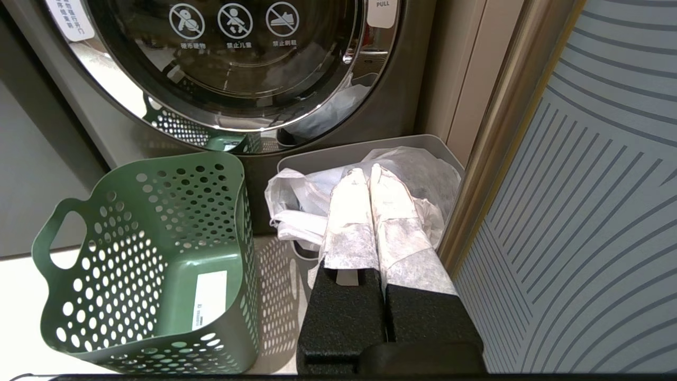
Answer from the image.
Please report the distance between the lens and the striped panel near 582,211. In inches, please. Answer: Approx. 10.5 inches.
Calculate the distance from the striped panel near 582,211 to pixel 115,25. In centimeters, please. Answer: Approx. 64.8 centimeters.
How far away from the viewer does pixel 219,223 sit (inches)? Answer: Approx. 32.2 inches.
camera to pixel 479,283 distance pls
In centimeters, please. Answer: Approx. 45.4 centimeters.
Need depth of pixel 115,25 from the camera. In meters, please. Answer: Approx. 0.515 meters.
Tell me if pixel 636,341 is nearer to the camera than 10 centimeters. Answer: Nope.
